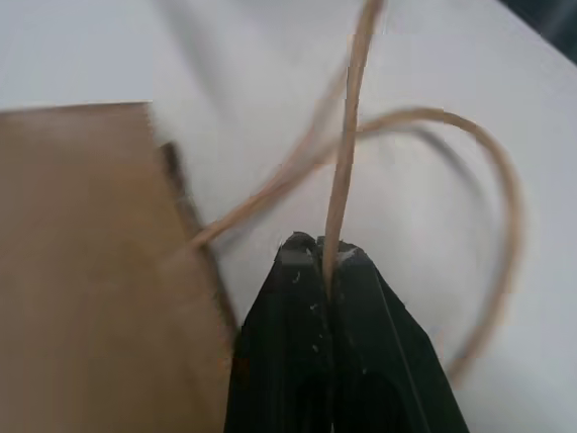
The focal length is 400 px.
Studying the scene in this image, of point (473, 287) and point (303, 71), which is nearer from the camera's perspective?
point (473, 287)

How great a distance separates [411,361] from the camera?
2.43 inches

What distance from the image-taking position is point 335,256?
0.08 m

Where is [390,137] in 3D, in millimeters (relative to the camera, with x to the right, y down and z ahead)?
(33, -26, 131)

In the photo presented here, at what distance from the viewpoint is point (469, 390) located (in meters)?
0.10

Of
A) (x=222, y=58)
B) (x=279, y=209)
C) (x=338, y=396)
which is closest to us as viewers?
(x=338, y=396)

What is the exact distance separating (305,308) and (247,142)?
0.10 m

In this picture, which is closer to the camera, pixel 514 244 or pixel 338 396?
pixel 338 396

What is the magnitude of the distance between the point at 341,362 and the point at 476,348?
2.25 inches

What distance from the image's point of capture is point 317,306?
0.07 meters

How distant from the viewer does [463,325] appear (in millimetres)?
106

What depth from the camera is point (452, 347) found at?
0.10 meters

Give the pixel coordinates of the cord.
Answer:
[347,121]

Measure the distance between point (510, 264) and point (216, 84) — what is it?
129mm

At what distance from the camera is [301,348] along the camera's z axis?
2.40 inches

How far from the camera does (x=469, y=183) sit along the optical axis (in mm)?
119

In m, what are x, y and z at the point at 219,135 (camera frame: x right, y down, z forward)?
(-0.027, -0.032, 0.156)
